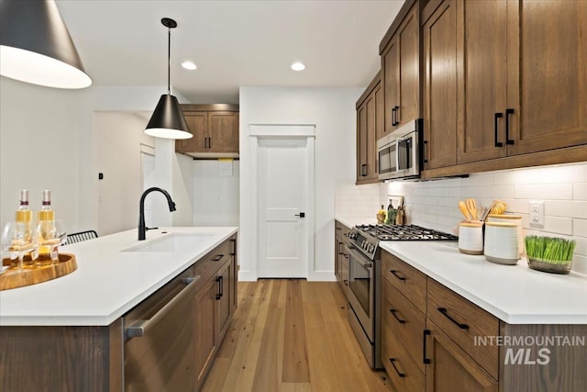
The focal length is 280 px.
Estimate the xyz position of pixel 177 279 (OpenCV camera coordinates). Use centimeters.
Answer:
(-56, 40, 136)

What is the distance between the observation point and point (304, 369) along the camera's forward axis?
6.66ft

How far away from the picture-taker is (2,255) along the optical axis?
105 cm

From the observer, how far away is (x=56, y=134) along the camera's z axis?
3664 millimetres

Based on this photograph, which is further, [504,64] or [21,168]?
[21,168]

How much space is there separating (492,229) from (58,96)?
486 cm

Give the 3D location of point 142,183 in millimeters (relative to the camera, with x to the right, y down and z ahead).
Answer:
(-2888, -246, 5398)

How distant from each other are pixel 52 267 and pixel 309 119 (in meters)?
3.40

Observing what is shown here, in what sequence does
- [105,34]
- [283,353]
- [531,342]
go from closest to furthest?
[531,342], [283,353], [105,34]

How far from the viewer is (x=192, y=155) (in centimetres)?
448

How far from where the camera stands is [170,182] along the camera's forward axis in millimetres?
4098

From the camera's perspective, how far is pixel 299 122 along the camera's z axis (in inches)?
157

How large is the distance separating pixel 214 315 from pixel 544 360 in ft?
5.78

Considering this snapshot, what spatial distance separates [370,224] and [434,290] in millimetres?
1841

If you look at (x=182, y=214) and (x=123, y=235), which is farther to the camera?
(x=182, y=214)

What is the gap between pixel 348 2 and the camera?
7.38 ft

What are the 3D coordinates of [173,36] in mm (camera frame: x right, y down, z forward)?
(-1160, -1547, 2734)

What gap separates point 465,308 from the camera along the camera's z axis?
1008 millimetres

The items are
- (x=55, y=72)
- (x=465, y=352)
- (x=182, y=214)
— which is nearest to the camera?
(x=465, y=352)

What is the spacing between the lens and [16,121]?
3117 millimetres

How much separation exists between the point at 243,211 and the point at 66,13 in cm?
266

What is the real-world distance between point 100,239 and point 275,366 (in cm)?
158

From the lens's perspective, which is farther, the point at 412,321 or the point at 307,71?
the point at 307,71
